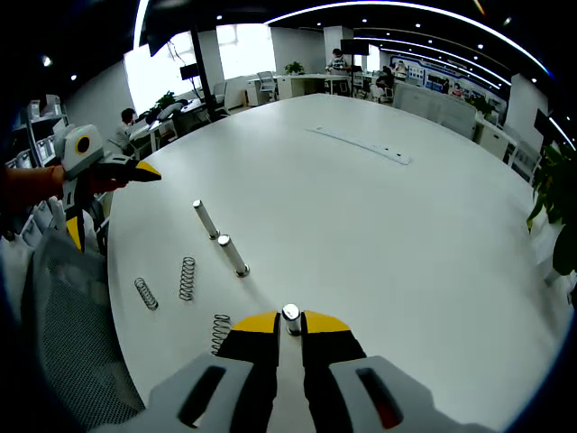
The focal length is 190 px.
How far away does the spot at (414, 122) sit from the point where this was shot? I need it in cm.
57.1
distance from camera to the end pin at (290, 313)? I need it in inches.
4.4
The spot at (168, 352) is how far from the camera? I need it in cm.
13.5
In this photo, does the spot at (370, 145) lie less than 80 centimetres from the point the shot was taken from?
yes
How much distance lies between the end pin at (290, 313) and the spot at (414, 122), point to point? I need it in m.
0.820
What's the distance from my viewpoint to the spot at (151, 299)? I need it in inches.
7.0
